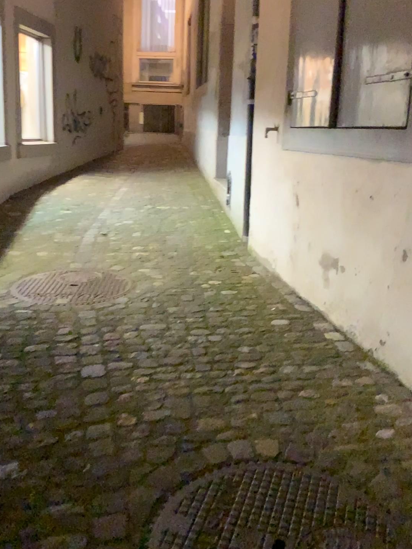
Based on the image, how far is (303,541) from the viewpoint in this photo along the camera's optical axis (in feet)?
5.52

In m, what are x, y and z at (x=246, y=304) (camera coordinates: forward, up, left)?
(3.36, -0.17, -0.22)

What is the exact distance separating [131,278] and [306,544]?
230cm

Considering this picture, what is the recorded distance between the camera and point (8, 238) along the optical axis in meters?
4.51

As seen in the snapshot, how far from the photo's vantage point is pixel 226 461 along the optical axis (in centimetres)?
200

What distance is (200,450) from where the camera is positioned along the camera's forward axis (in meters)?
2.05

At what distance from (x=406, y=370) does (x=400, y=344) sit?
0.35 ft

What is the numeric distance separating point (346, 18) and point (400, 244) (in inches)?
45.4

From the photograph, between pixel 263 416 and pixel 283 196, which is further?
pixel 283 196

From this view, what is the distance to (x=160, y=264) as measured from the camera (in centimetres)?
404

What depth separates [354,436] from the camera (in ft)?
7.02

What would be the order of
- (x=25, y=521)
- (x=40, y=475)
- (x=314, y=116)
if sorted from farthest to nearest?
(x=314, y=116) > (x=40, y=475) > (x=25, y=521)

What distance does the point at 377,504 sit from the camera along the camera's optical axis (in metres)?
1.82

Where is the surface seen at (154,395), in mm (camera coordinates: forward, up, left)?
(2387, -473, 199)

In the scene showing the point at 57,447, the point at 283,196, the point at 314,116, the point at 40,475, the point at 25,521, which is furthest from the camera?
the point at 283,196

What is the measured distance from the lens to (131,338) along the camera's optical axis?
2.89 metres

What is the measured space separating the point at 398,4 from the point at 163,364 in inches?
70.1

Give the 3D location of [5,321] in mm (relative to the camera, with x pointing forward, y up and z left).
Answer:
(3069, -235, 999)

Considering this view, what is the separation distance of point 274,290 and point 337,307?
612mm

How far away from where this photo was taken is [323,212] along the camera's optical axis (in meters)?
3.18

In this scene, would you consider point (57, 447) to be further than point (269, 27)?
No

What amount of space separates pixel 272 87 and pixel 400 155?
1692 mm

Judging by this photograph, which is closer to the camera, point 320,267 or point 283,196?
point 320,267
